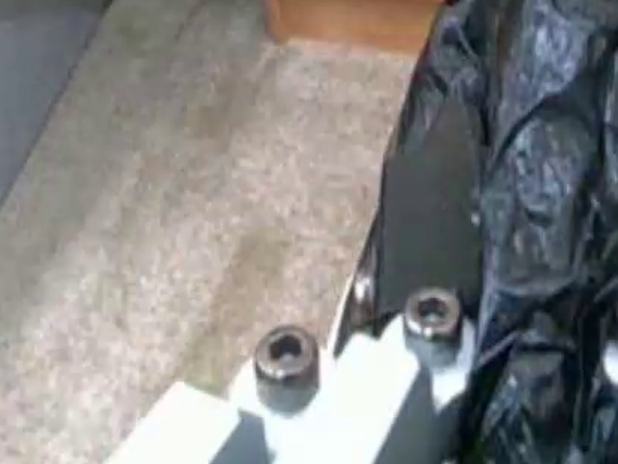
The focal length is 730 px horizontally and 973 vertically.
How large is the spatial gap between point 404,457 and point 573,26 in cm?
5.0

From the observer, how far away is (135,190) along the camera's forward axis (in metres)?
0.661

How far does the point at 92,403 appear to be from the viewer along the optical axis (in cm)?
53.9

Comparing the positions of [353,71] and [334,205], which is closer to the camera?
[334,205]

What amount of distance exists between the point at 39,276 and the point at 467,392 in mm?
582

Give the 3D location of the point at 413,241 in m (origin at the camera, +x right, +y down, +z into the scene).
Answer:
(0.015, 0.001, 0.099)

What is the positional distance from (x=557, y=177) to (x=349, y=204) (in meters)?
0.513

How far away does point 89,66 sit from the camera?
0.786m

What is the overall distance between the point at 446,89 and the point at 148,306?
0.491m

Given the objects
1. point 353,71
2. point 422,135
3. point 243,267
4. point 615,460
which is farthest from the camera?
point 353,71

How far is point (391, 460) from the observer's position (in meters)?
0.074

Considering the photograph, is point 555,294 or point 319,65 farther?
point 319,65

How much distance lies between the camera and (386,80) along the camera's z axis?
27.02 inches

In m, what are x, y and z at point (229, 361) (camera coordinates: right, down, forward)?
(-0.053, 0.067, 0.535)

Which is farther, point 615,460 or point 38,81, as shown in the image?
point 38,81

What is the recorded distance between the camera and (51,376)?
1.838ft

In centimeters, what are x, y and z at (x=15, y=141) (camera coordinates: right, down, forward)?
(-25.6, -6.3, 68.8)

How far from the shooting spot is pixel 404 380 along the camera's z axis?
0.259ft

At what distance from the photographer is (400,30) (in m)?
0.694

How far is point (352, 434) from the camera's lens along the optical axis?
0.073m

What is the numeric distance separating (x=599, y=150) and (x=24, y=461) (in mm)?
500

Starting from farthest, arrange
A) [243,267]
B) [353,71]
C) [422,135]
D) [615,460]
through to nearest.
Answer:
[353,71] → [243,267] → [422,135] → [615,460]
